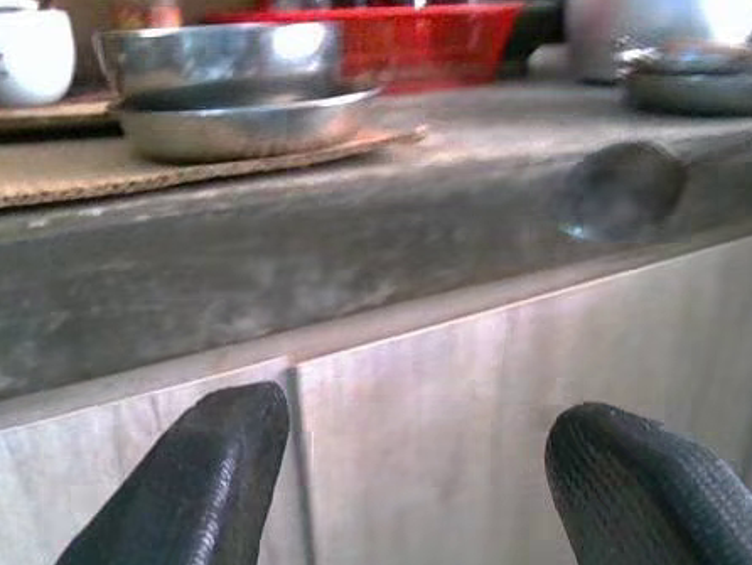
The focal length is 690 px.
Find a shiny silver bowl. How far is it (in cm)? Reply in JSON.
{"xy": [235, 118], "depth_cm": 35.2}
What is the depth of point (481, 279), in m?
0.432
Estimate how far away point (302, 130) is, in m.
0.374
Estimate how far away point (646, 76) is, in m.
0.550
